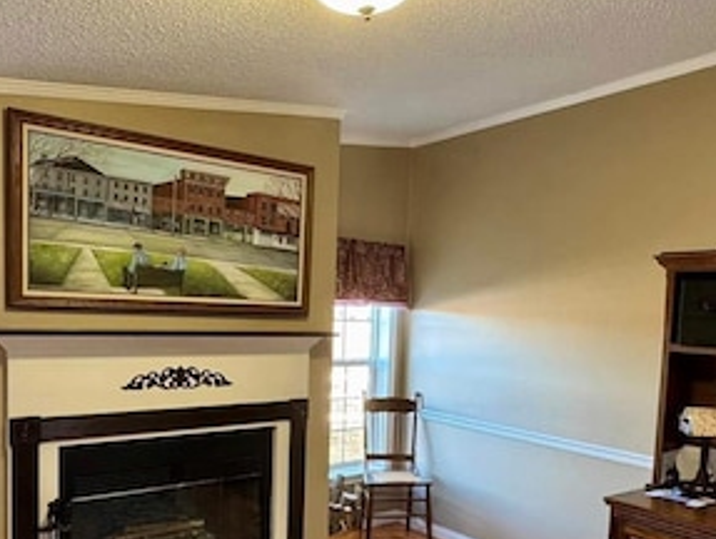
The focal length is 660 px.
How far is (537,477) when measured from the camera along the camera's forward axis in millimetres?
3674

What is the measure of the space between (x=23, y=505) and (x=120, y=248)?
1.17 meters

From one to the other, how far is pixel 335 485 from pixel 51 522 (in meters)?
2.00

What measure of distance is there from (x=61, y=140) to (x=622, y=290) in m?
2.72

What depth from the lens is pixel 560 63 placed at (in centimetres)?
307

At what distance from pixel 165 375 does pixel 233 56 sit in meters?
1.42

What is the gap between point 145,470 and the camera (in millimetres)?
2954

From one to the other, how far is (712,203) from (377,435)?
102 inches

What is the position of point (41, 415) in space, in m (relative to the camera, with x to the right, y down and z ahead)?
(-1.33, 0.63, 2.71)

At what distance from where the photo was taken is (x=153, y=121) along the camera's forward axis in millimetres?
3118

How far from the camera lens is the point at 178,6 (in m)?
2.27

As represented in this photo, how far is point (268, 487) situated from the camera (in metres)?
3.33

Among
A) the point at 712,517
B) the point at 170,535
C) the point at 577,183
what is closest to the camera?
the point at 712,517

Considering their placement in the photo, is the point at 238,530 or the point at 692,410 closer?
the point at 692,410

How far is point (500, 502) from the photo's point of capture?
3.88 m

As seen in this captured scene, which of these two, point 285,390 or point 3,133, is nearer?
point 3,133

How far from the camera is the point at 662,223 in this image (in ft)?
10.6

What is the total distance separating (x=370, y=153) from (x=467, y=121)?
2.43 feet

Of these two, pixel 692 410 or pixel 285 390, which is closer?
pixel 692 410

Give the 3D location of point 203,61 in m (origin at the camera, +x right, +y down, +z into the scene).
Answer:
(-0.62, -0.80, 2.76)

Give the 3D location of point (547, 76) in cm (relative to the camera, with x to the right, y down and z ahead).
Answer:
(90, -89, 326)

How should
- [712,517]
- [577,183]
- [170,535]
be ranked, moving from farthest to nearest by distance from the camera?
[577,183] > [170,535] > [712,517]

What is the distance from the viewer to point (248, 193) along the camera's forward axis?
131 inches
